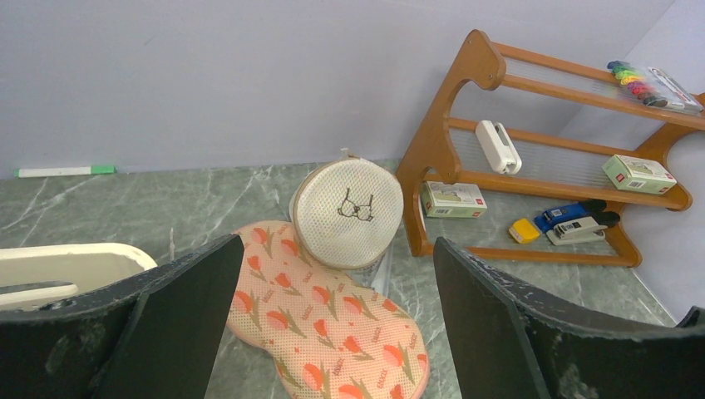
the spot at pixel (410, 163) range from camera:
25 inches.
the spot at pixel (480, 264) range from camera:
4 inches.
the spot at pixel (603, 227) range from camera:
28 inches.
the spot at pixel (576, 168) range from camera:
25 inches.
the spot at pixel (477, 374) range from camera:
4 inches.
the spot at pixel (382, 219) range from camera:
20 inches.
